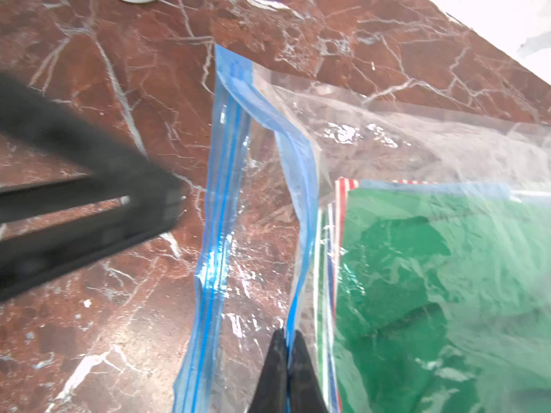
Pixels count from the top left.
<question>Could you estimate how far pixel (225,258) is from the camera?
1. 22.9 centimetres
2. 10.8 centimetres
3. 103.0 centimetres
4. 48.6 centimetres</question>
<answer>1. 22.9 centimetres</answer>
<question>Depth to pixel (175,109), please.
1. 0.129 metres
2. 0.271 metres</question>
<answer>2. 0.271 metres</answer>
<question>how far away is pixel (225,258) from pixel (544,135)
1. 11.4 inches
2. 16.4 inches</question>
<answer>2. 16.4 inches</answer>
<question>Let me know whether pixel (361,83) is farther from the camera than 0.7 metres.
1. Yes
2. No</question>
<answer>2. No</answer>
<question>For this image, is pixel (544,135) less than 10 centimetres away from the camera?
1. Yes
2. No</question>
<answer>2. No</answer>
